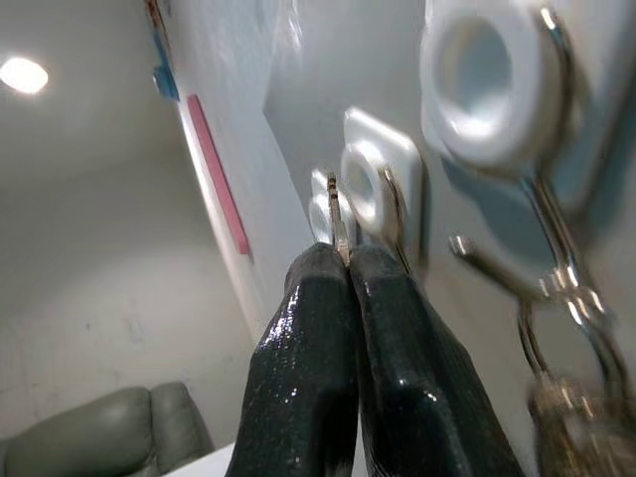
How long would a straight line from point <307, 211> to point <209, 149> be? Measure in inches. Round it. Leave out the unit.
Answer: 19
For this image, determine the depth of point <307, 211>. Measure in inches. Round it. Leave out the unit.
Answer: 9
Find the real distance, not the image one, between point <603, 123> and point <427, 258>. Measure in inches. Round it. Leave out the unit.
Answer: 3
